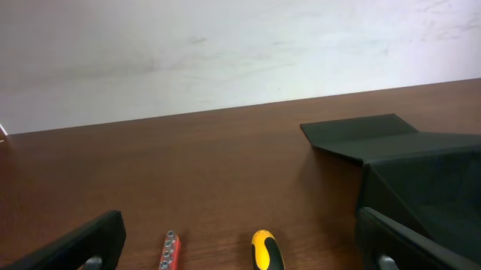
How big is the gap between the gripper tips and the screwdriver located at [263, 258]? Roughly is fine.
164mm away.
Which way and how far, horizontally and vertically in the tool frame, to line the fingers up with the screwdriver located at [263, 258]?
Shift 22mm right and 137mm down.
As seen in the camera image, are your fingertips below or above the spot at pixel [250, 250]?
In the camera image, the fingertips are above the spot at pixel [250, 250].
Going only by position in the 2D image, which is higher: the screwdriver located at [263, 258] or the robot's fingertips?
The robot's fingertips are higher in the 2D image.
